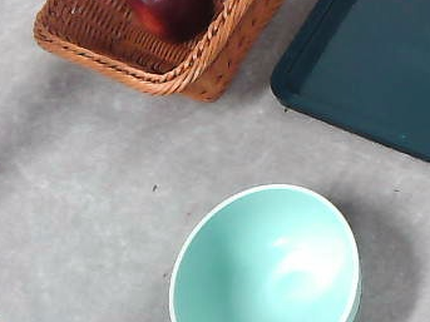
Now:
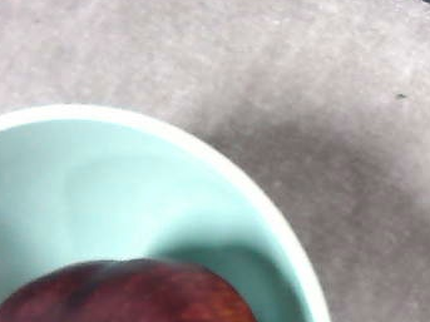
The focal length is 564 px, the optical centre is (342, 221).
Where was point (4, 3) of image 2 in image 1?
[221, 158]
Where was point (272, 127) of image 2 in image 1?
[341, 205]
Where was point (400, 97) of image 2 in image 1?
[396, 191]
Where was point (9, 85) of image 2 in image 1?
[222, 192]
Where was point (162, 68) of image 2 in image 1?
[293, 183]
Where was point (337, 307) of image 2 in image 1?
[368, 277]
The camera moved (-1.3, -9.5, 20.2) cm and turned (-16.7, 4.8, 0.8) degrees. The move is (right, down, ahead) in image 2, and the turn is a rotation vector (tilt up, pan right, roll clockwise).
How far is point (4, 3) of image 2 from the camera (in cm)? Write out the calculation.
Same point in image 1: (221, 158)
Lens distortion: small
With the camera's turn undone = (221, 158) rotated by (16.7, -4.8, -0.8) degrees = (156, -21)
Disparity in x = 156 - 4 = 152 px
Pixels from centre = 156 - 342 = -186 px
Depth = (focal length * move right - pixels from centre * move ahead) / disparity = (564 * (-1.3) - (-186) * 20.2) / 152 = (-733.2 - (-3757.2)) / 152 = 3024 / 152 = 19.9 cm
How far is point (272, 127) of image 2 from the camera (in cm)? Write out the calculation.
Same point in image 1: (341, 205)
Lens distortion: small
With the camera's turn undone = (341, 205) rotated by (16.7, -4.8, -0.8) degrees = (291, 34)
Disparity in y = 34 - 127 = -93 px
Pixels from centre = 34 - 221 = -187 px
Depth = (focal length * move down - pixels from centre * move ahead) / disparity = (564 * (-9.5) - (-187) * 20.2) / (-93) = (-5358 - (-3777.4)) / (-93) = -1580.6 / (-93) = 17.0 cm
